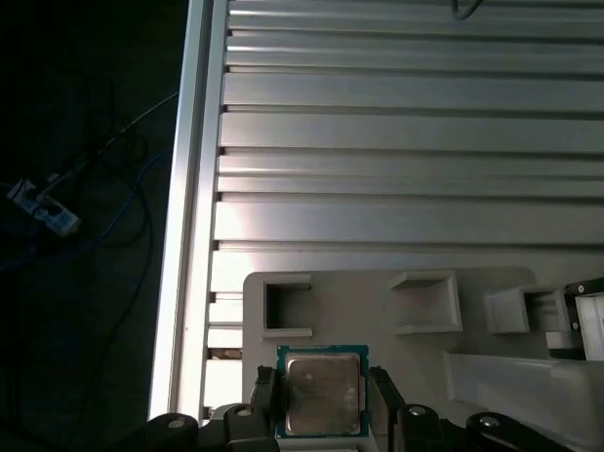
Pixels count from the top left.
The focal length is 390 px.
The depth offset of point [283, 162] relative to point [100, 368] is -73cm.
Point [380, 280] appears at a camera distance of 28cm.
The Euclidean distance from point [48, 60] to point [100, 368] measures 103cm.
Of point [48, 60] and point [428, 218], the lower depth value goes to point [428, 218].
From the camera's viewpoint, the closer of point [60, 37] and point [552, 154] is point [552, 154].
